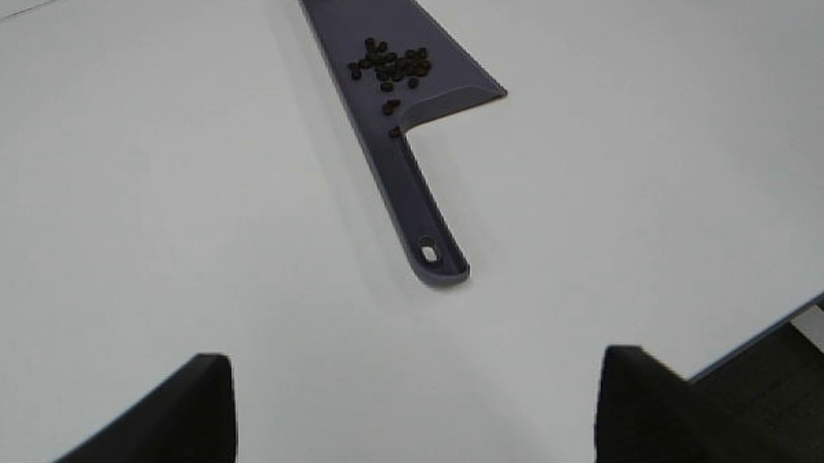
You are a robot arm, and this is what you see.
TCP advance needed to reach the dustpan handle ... 29.6 centimetres
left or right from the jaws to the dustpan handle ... right
